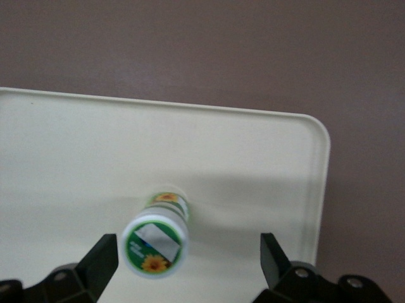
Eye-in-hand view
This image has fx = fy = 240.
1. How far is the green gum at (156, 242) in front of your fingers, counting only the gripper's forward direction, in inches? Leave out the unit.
0.9
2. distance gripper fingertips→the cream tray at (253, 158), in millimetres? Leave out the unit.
146
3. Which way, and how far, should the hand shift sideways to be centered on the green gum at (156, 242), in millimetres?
left 26
